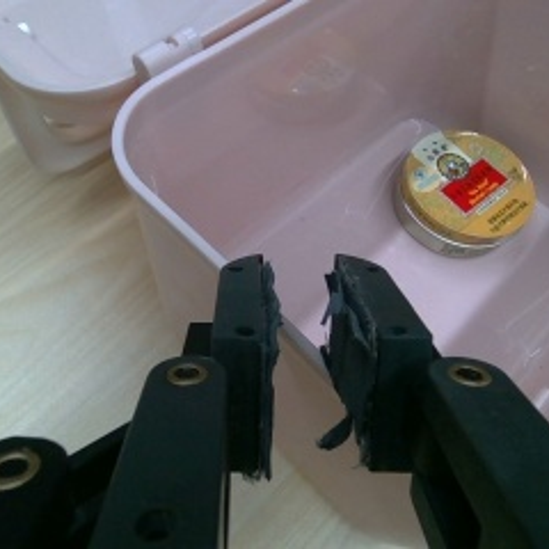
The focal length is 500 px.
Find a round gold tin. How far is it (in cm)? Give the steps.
Location: (465, 188)
Endpoints: (414, 145), (506, 238)
Span in the image = √((506 − 414)² + (238 − 145)²) = 131 px
Physical span ≈ 6.8 cm
Depth = focal length × physical span ÷ span in the image = 500 × 6.8 ÷ 131 = 26.0 cm
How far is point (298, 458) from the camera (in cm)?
19.9
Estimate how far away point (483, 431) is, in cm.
6.0
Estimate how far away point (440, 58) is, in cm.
25.9
